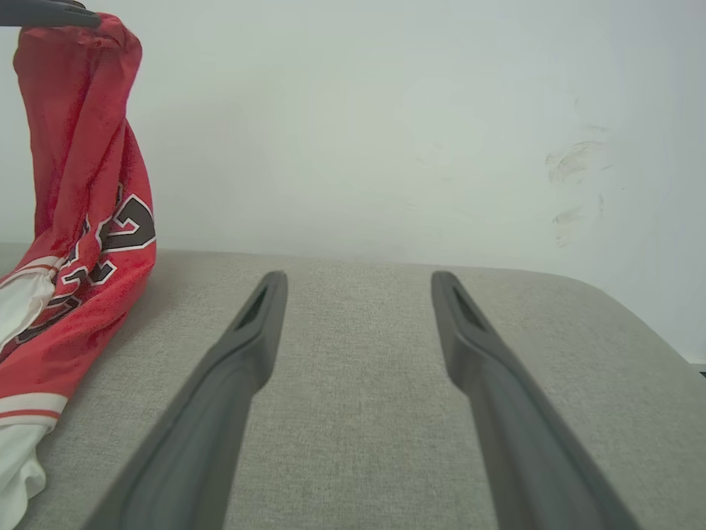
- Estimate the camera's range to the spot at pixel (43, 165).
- 29.5 centimeters
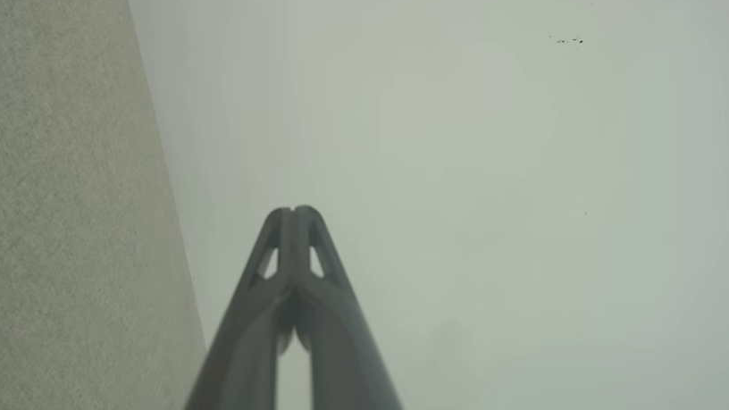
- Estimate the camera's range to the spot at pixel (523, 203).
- 76.3 centimeters
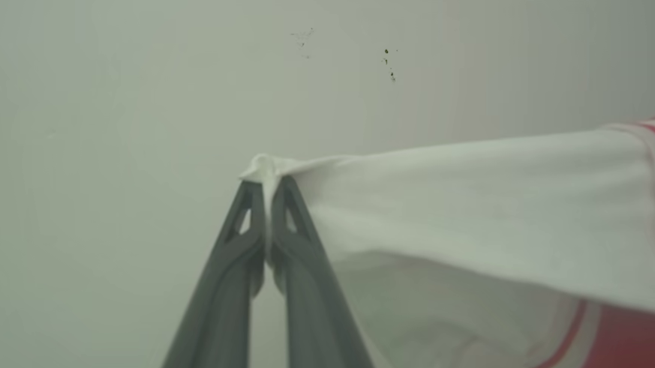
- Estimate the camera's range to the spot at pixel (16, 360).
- 40.2 centimeters
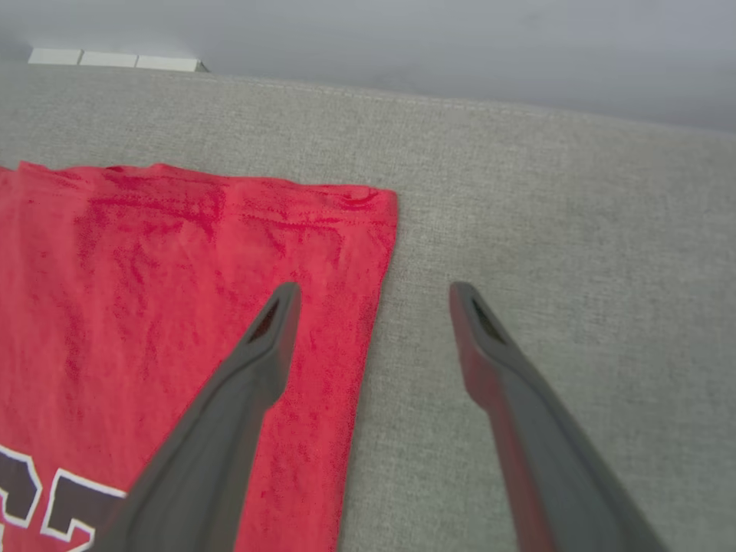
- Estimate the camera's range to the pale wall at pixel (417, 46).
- 32.7 centimeters
